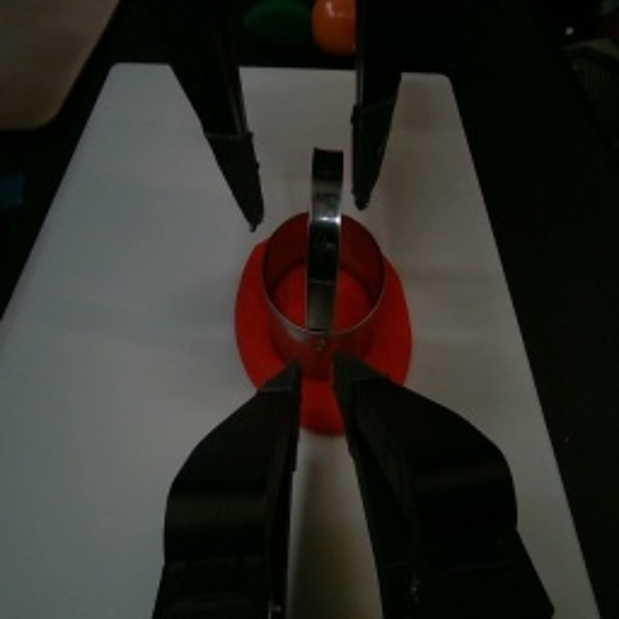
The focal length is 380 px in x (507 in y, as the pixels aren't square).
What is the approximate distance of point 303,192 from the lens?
237 mm

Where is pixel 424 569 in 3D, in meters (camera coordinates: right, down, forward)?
(0.021, 0.036, 0.070)

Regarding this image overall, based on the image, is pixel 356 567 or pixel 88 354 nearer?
pixel 356 567

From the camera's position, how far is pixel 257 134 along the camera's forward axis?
26.2 cm

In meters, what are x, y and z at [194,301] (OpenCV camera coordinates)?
(-0.062, -0.006, 0.201)

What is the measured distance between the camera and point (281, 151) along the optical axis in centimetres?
25.5

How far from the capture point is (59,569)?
14.6cm

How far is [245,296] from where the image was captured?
0.616 feet

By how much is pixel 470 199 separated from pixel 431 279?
6.1 centimetres

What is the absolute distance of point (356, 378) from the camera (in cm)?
11.8

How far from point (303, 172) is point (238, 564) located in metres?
0.204

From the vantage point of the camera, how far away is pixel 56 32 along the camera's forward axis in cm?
31.4

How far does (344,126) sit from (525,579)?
24.3cm

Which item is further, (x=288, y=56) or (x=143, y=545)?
(x=288, y=56)

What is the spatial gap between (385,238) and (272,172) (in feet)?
0.266

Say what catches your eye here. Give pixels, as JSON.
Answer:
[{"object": "handle", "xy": [322, 184]}]

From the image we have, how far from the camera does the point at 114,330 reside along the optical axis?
192 millimetres

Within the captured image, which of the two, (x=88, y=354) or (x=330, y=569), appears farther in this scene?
(x=88, y=354)
